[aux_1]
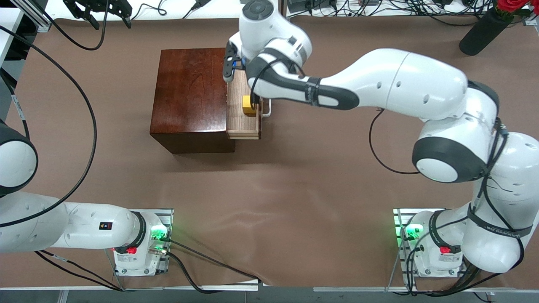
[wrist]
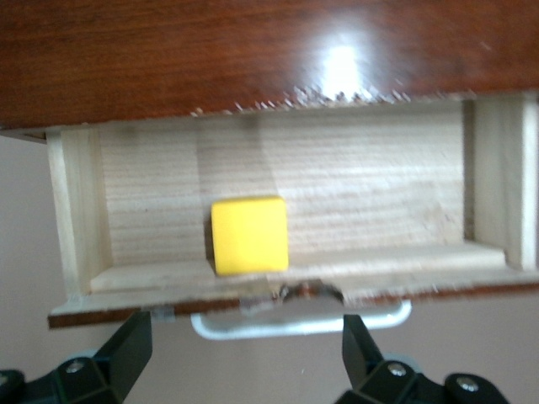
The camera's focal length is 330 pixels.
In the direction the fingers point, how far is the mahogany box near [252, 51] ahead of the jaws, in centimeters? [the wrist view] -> Looks like 2.5cm.
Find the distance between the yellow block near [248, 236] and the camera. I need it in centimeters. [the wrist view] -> Looks like 21.7cm.
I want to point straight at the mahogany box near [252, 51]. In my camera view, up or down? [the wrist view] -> Needs to go up.
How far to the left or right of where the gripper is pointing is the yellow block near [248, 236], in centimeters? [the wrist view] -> Something like 0.4cm left.
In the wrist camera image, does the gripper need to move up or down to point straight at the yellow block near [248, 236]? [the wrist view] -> Up in the wrist-cam view.
